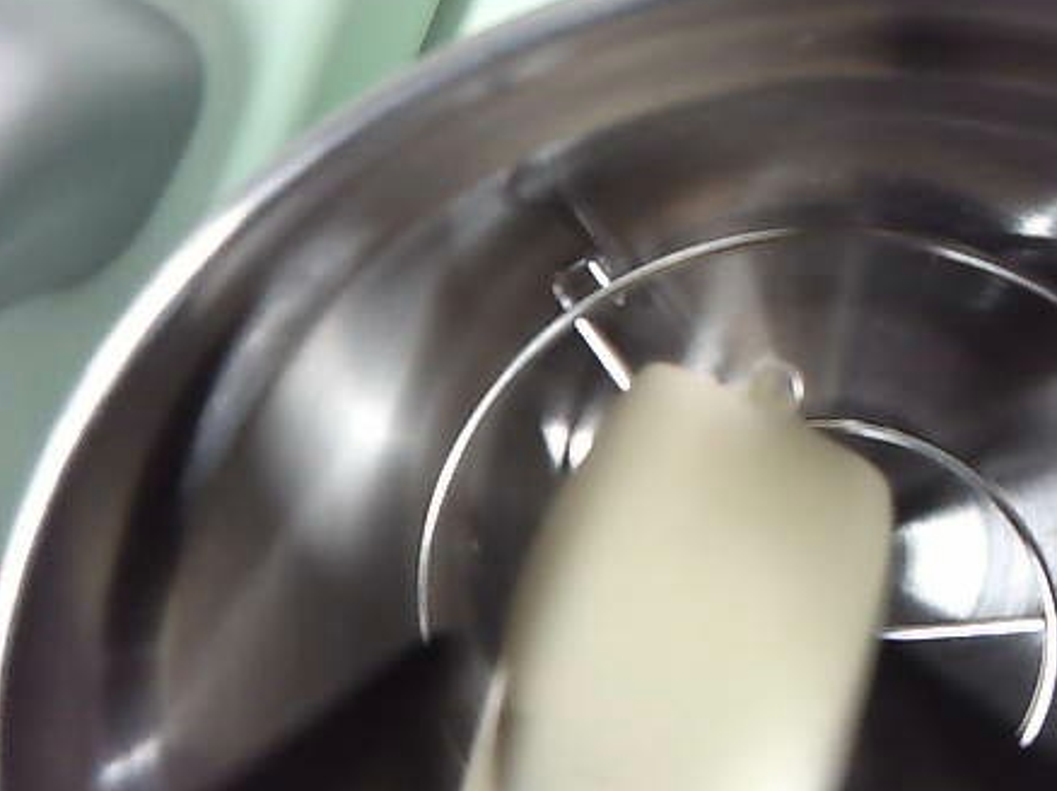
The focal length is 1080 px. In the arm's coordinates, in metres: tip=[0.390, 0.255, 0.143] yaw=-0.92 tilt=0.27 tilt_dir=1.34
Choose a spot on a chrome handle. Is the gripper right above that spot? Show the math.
Chrome handle: pixel (6, 145)
Where the gripper would land: (660, 667)
Error right in the picture ≈ -0.065 m
Error up in the picture ≈ 0.055 m
Picture right, in the arm's axes = (cos(yaw), sin(yaw)) = (cos(-0.92), sin(-0.92)) = (0.606, -0.796)
Picture up, in the arm's axes = (-sin(yaw), cos(yaw)) = (0.796, 0.606)
Move = error right · picture right + error up · picture up = -0.065 · (0.606, -0.796) + 0.055 · (0.796, 0.606) = (0.004, 0.085) m
New position = tip + move = (0.390, 0.255) + (0.004, 0.085) = (0.394, 0.340) m
Distance to move = √(0.004² + 0.085²) = 0.085 m
Lined up (within 0.02 m)? 0.085 ≥ 0.02, so no
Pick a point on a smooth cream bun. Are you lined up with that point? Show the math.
Smooth cream bun: pixel (681, 628)
Where the gripper would land: (660, 667)
Error right in the picture ≈ 0.005 m
Error up in the picture ≈ 0.013 m
Picture right, in the arm's axes = (cos(yaw), sin(yaw)) = (cos(-0.92), sin(-0.92)) = (0.606, -0.796)
Picture up, in the arm's axes = (-sin(yaw), cos(yaw)) = (0.796, 0.606)
Move = error right · picture right + error up · picture up = 0.005 · (0.606, -0.796) + 0.013 · (0.796, 0.606) = (0.013, 0.004) m
New position = tip + move = (0.390, 0.255) + (0.013, 0.004) = (0.403, 0.259) m
Distance to move = √(0.013² + 0.004²) = 0.014 m
Lined up (within 0.02 m)? 0.014 < 0.02, so yes
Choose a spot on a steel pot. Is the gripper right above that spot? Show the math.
Steel pot: pixel (223, 362)
Where the gripper would land: (660, 667)
Error right in the picture ≈ -0.038 m
Error up in the picture ≈ 0.035 m
Picture right, in the arm's axes = (cos(yaw), sin(yaw)) = (cos(-0.92), sin(-0.92)) = (0.606, -0.796)
Picture up, in the arm's axes = (-sin(yaw), cos(yaw)) = (0.796, 0.606)
Move = error right · picture right + error up · picture up = -0.038 · (0.606, -0.796) + 0.035 · (0.796, 0.606) = (0.005, 0.051) m
New position = tip + move = (0.390, 0.255) + (0.005, 0.051) = (0.395, 0.306) m
Distance to move = √(0.005² + 0.051²) = 0.051 m
Lined up (within 0.02 m)? 0.051 ≥ 0.02, so no
